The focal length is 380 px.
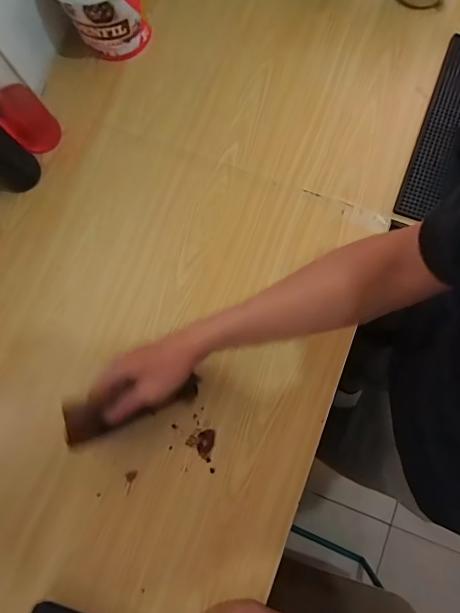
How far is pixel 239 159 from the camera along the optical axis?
1.803 feet

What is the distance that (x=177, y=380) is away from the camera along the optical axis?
414 millimetres

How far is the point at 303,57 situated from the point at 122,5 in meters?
0.27

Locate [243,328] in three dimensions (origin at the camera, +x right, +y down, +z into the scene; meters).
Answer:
(0.015, 0.023, 0.412)

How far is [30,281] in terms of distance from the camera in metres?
0.54

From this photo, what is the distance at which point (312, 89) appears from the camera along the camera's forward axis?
59.4cm

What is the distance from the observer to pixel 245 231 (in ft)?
1.75

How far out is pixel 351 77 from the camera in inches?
22.95

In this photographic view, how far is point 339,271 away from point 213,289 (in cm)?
19.5

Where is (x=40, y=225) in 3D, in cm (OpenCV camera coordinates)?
(-26.5, -11.4, 54.7)

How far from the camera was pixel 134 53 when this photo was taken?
58.6 cm

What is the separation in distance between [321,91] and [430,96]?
15.9 cm

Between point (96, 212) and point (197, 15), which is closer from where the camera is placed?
point (96, 212)

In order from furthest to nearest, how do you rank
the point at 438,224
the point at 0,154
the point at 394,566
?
1. the point at 394,566
2. the point at 0,154
3. the point at 438,224

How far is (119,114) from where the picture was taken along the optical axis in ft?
1.89

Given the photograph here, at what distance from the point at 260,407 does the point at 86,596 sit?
1.014ft

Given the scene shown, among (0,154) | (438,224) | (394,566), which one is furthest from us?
(394,566)

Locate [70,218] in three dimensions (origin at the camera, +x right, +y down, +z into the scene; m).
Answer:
(-0.224, -0.124, 0.547)

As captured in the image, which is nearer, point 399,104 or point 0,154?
point 0,154

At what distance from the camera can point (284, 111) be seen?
1.928 ft

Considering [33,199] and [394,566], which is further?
[394,566]

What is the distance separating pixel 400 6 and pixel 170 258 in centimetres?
51.2

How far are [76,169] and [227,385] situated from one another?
38.1 centimetres
